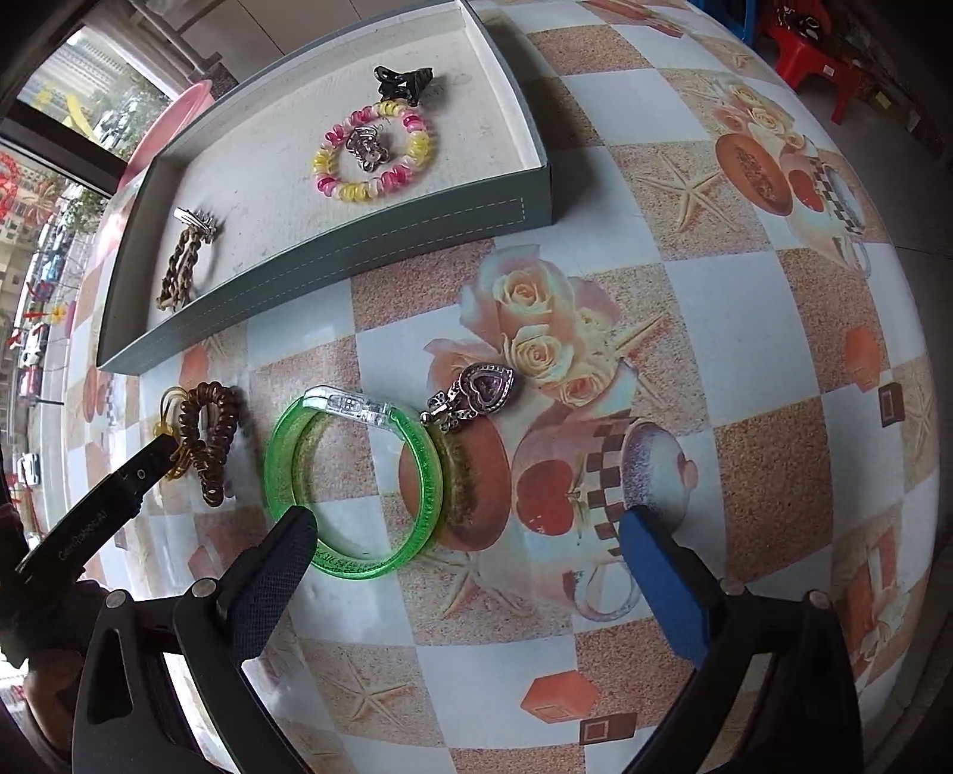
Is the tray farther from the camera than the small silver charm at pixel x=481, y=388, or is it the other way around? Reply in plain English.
The tray is the more distant one.
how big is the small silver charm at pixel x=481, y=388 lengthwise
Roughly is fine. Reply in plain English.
Somewhere around 0.03 m.
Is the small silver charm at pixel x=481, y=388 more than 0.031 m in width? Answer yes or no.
no
